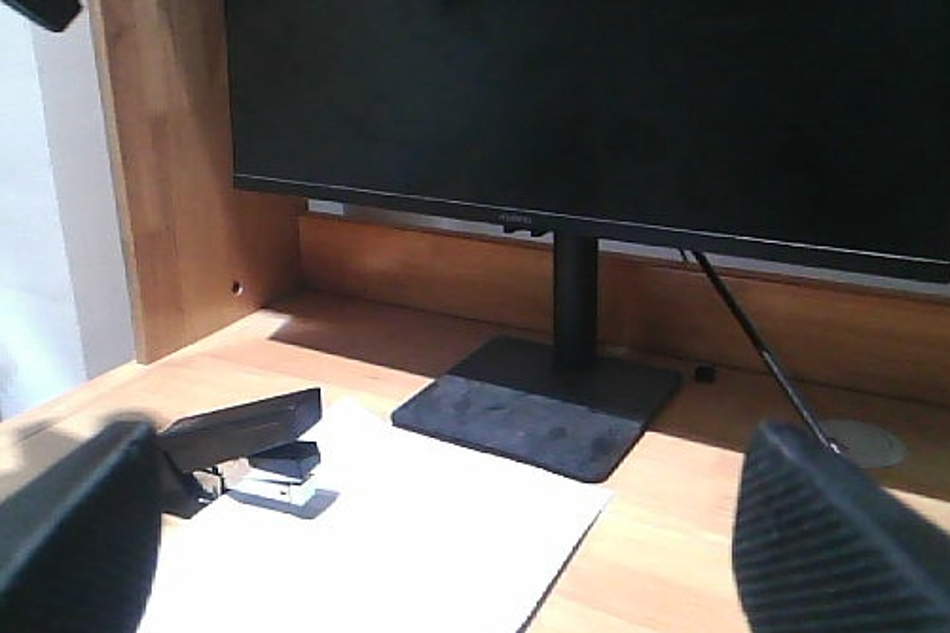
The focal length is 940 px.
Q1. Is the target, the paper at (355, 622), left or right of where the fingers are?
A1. Left!

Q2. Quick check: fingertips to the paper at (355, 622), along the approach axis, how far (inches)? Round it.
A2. 11 inches or so.

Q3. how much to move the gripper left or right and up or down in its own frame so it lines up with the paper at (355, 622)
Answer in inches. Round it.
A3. It's 2 inches to the left and 11 inches down in the gripper's frame.

